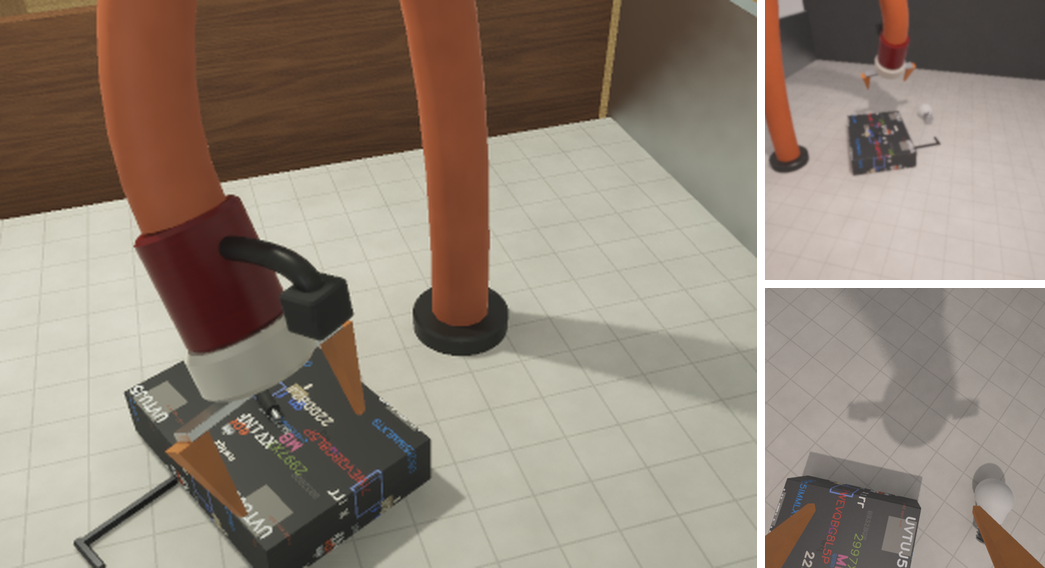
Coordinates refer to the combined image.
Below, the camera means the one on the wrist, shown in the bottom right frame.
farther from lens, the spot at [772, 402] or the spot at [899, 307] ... The spot at [899, 307].
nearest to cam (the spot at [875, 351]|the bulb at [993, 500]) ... The bulb at [993, 500].
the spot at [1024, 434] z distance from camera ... 26 centimeters.
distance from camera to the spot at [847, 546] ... 18 centimeters.
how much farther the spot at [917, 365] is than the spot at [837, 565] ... 10 centimeters.
